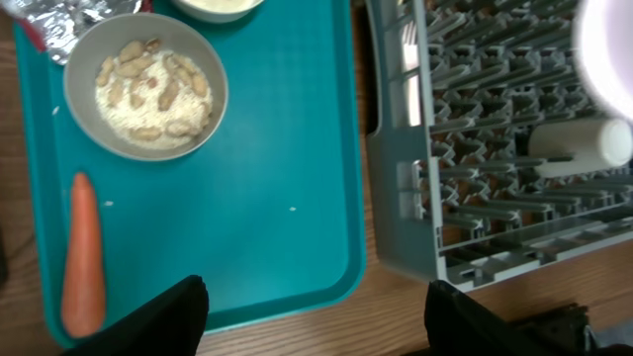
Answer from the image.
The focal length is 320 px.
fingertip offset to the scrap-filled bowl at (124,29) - 16.0 cm to the left; 6.8 cm up; 22.0 cm forward
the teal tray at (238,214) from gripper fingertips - 25.1 cm
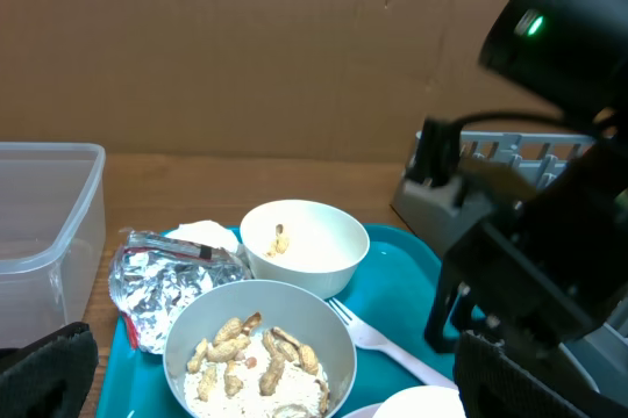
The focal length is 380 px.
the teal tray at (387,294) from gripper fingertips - 28.7 cm
